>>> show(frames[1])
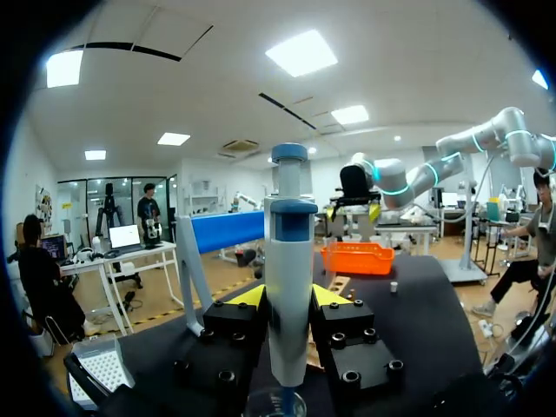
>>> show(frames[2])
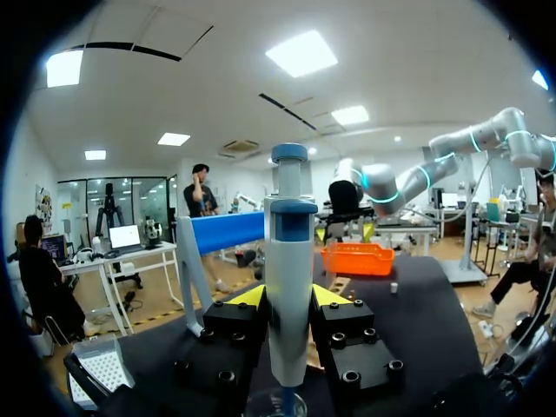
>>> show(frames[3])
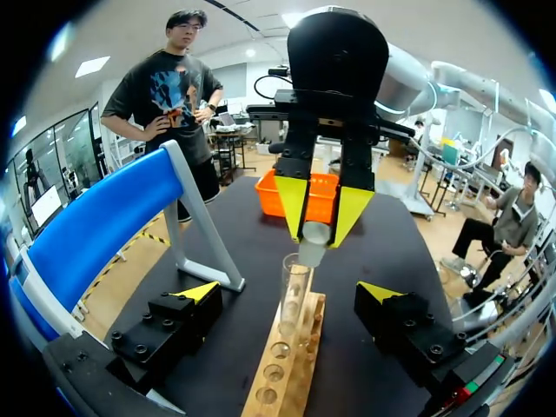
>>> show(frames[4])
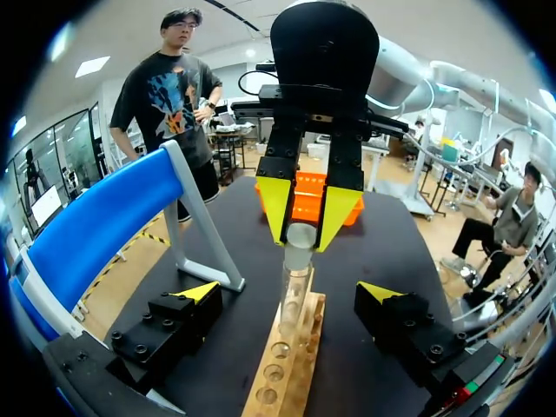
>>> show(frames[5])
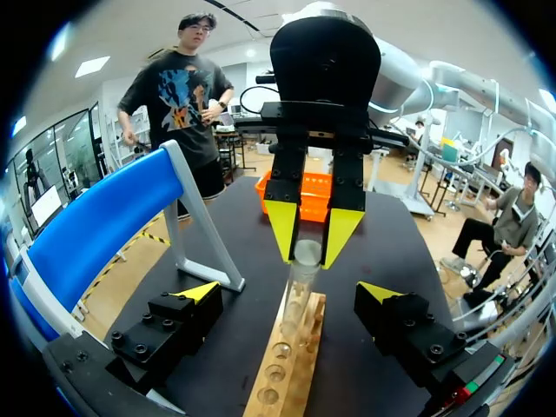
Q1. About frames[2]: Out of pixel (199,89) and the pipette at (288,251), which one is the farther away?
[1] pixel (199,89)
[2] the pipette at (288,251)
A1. [1]

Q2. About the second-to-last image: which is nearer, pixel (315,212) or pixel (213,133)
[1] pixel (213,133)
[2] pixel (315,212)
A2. [2]

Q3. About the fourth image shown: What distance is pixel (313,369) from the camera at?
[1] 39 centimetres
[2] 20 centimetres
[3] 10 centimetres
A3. [2]

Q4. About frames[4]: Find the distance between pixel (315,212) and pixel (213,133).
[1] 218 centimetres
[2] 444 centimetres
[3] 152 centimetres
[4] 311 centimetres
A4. [1]

